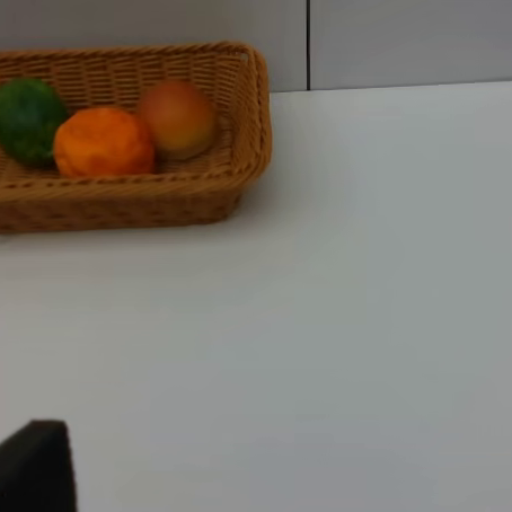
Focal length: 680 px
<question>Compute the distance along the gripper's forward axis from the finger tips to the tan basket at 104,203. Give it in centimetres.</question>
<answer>Roughly 39.9 centimetres</answer>
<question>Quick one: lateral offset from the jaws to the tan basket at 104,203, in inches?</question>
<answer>Left 5.7 inches</answer>
